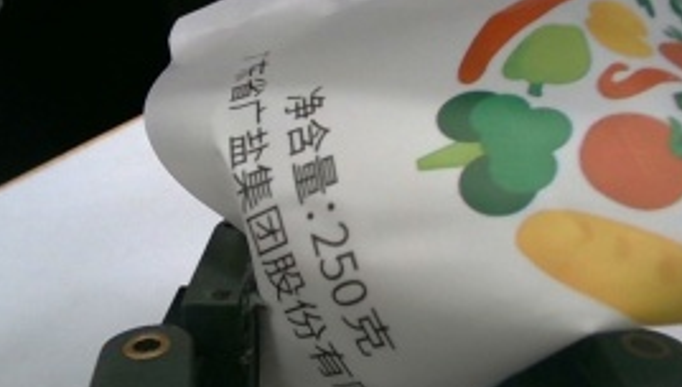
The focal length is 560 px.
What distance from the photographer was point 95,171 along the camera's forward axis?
1.264 feet

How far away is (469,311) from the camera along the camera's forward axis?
74mm

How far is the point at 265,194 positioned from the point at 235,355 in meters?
0.02

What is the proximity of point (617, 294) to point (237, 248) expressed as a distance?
0.06 metres

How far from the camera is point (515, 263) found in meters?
0.07

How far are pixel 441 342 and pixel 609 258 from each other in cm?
2.4

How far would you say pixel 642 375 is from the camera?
0.218 feet

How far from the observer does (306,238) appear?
3.08 inches

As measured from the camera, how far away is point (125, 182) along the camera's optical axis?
366 millimetres

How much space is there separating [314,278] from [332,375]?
16 millimetres

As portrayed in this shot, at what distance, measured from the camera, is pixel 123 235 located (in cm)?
30.7

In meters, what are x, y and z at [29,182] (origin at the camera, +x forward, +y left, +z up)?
(0.384, 0.223, 0.008)

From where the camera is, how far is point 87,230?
31.7 cm

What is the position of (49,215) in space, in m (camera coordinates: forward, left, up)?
(0.336, 0.182, -0.014)

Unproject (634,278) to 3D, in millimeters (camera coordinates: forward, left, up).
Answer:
(72, -38, -11)

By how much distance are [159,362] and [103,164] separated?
0.36 m

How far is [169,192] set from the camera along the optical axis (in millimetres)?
345
